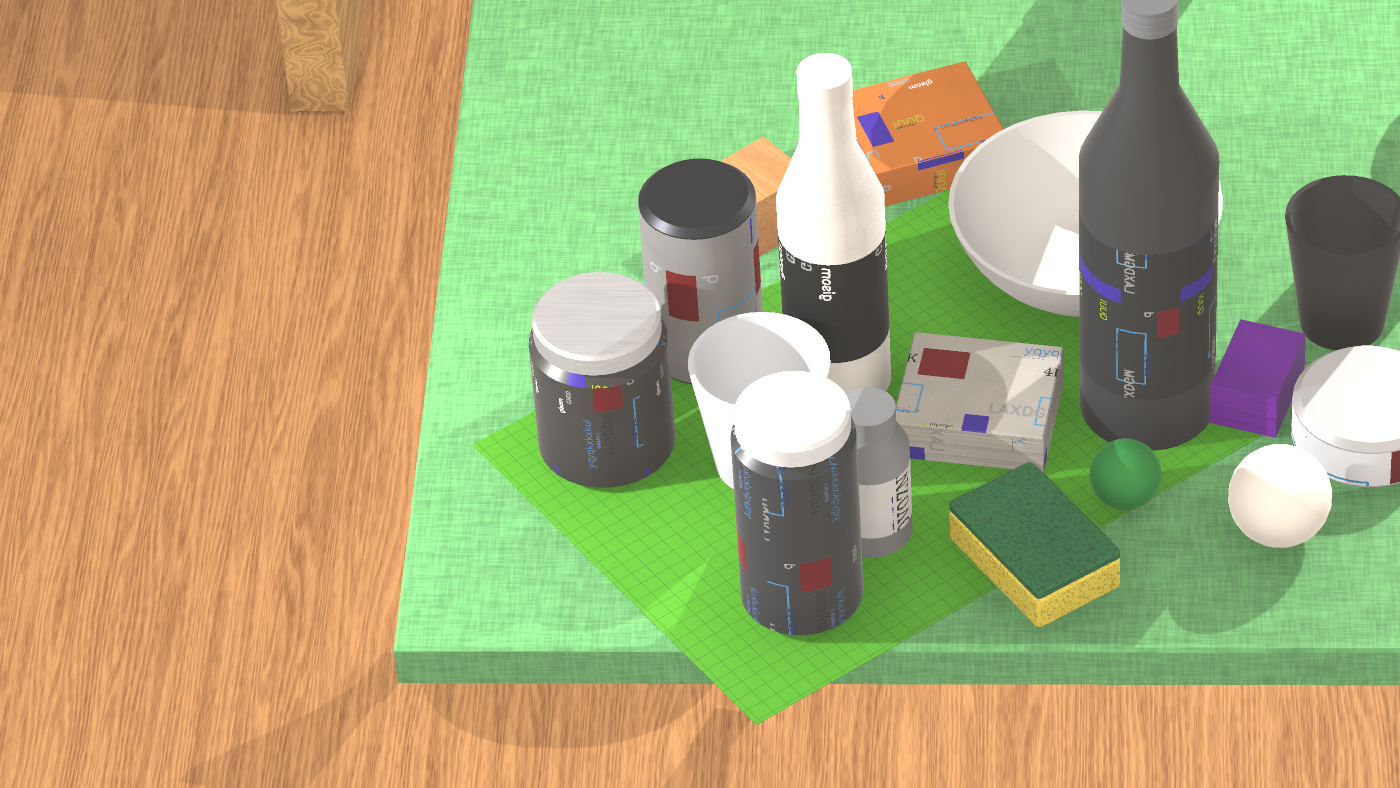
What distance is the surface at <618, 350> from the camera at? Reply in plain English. I'd estimate 3.05 m.
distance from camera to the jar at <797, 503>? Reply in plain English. I'd say 2.95 m.
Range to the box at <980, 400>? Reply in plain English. 3.11 m, roughly.
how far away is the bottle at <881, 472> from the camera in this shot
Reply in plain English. Roughly 3.03 m.
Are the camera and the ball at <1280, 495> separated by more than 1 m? Yep
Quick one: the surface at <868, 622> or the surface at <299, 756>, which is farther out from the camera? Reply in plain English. The surface at <299, 756> is further away.
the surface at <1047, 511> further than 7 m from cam Nope
